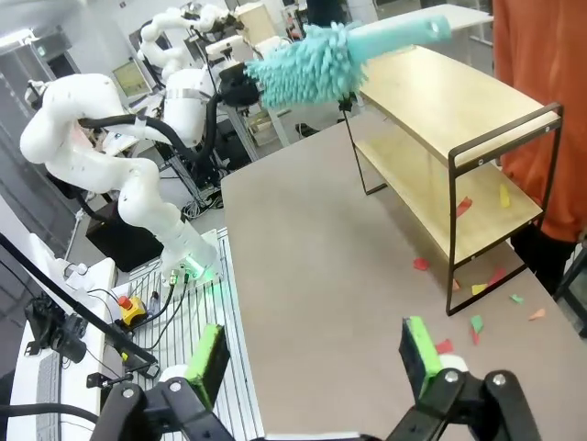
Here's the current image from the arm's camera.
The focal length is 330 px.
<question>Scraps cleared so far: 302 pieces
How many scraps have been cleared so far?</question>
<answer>302 pieces</answer>
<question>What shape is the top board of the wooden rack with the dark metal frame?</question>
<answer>Rectangular</answer>
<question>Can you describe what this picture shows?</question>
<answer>A gripper's view of a lab table with a two-tier wooden rack, scattered colored scraps, a fluffy teal duster held above it, white robot arms on the left and a person in orange on the right.</answer>
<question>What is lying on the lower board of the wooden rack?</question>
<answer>Small colored scraps</answer>
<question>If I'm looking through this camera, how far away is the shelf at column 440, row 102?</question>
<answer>0.42 m</answer>
